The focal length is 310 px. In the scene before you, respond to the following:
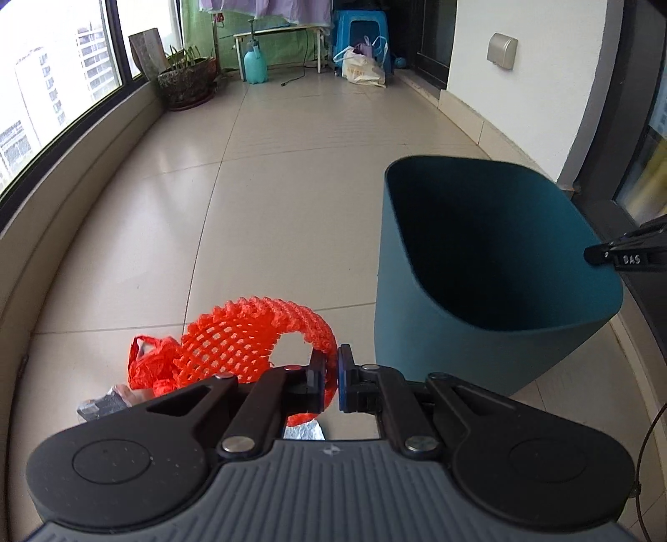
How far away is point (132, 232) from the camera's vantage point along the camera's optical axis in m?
0.677

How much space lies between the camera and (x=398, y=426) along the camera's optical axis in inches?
2.57

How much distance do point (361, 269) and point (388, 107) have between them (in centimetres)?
89.5

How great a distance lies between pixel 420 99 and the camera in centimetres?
122.1

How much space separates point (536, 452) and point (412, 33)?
1.966m

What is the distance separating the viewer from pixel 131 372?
15.55 inches

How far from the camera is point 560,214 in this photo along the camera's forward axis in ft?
0.884

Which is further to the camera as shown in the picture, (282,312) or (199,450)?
(282,312)

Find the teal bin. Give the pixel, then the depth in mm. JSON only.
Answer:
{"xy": [492, 267], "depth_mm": 399}

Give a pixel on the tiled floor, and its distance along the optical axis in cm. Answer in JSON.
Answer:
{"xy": [291, 187], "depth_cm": 75.1}

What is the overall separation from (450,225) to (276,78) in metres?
1.636

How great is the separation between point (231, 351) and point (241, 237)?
0.526 m

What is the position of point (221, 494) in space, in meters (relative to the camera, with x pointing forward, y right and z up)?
(0.043, -0.020, -0.038)

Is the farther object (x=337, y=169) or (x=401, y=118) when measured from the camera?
(x=401, y=118)

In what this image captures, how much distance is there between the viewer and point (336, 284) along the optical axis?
556 millimetres

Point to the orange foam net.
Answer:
[250, 338]

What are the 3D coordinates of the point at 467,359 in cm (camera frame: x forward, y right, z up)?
(20.2, 9.5, -5.7)

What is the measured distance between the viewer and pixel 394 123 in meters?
1.015

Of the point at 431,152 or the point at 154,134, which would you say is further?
the point at 154,134

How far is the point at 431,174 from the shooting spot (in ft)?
1.018
